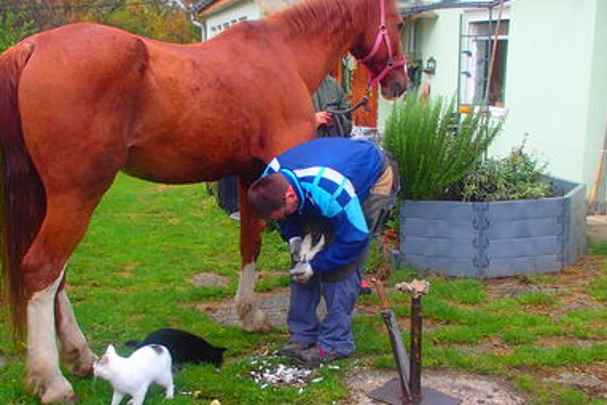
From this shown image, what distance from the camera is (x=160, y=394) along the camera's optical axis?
3746 mm

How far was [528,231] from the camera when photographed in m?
6.05

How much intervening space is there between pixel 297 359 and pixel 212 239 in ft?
12.0

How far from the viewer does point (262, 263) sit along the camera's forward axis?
21.7 feet

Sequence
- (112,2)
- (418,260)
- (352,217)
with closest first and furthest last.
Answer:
(352,217)
(418,260)
(112,2)

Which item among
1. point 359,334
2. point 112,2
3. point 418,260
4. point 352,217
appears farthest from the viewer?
point 112,2

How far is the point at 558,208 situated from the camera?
6.08 metres

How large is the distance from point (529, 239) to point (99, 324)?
3545 mm

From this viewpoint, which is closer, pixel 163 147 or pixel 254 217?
pixel 163 147

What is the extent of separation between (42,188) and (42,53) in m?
0.71

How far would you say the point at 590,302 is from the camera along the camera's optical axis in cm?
541

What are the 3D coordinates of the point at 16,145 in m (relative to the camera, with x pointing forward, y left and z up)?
(3.62, 1.43, 0.28)

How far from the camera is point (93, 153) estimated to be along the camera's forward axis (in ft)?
11.5

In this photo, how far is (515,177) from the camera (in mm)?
6645

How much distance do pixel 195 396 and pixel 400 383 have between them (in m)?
1.08

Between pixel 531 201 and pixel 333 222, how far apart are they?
2781mm

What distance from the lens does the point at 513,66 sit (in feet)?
34.5

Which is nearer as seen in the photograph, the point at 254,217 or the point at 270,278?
the point at 254,217

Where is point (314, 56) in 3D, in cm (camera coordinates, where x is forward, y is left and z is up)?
(467, -7, 94)

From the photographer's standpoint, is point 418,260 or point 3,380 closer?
point 3,380

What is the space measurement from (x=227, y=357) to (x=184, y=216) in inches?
196

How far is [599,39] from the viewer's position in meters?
8.46

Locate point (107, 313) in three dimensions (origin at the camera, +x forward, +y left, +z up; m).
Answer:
(5.16, 1.41, -0.80)
